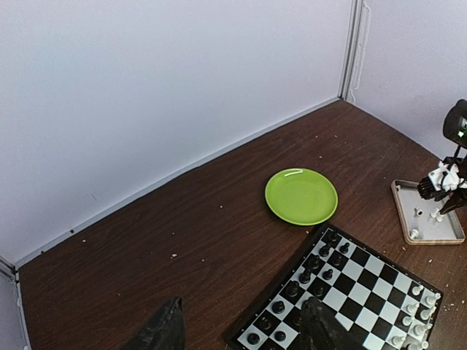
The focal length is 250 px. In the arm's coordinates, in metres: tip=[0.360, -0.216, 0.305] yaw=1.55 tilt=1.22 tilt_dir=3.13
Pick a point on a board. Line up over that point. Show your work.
Board: at (367, 294)
Where the gripper would land: below the image
Error right in the image: about 0.193 m
Error up in the image: about 0.083 m
Image right, in the arm's axes = (cos(yaw), sin(yaw)) = (cos(1.55), sin(1.55)) = (0.021, 1.000)
Image up, in the arm's axes = (-sin(yaw), cos(yaw)) = (-1.000, 0.021)
Move = error right * image right + error up * image up = 0.193 * (0.021, 1.000) + 0.083 * (-1.000, 0.021) = (-0.079, 0.195) m
Goal = tip + move = (0.360, -0.216) + (-0.079, 0.195) = (0.281, -0.021) m
Distance to move = sqrt((-0.079)^2 + 0.195^2) = 0.210 m
Lined up to begin with (within 0.02 m)? 0.210 >= 0.02, so no
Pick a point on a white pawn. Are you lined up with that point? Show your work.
White pawn: at (430, 300)
Where the gripper would land: below the image
Error right in the image: about 0.316 m
Error up in the image: about 0.045 m
Image right, in the arm's axes = (cos(yaw), sin(yaw)) = (cos(1.55), sin(1.55)) = (0.021, 1.000)
Image up, in the arm's axes = (-sin(yaw), cos(yaw)) = (-1.000, 0.021)
Move = error right * image right + error up * image up = 0.316 * (0.021, 1.000) + 0.045 * (-1.000, 0.021) = (-0.038, 0.317) m
Goal = tip + move = (0.360, -0.216) + (-0.038, 0.317) = (0.322, 0.101) m
Distance to move = sqrt((-0.038)^2 + 0.317^2) = 0.319 m
Lined up (within 0.02 m)? 0.319 >= 0.02, so no
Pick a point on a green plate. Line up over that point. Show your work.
Green plate: at (300, 196)
Where the gripper would land: below the image
Error right in the image: about 0.110 m
Error up in the image: about 0.307 m
Image right, in the arm's axes = (cos(yaw), sin(yaw)) = (cos(1.55), sin(1.55)) = (0.021, 1.000)
Image up, in the arm's axes = (-sin(yaw), cos(yaw)) = (-1.000, 0.021)
Move = error right * image right + error up * image up = 0.110 * (0.021, 1.000) + 0.307 * (-1.000, 0.021) = (-0.305, 0.116) m
Goal = tip + move = (0.360, -0.216) + (-0.305, 0.116) = (0.055, -0.100) m
Distance to move = sqrt((-0.305)^2 + 0.116^2) = 0.326 m
Lined up to begin with (within 0.02 m)? 0.326 >= 0.02, so no
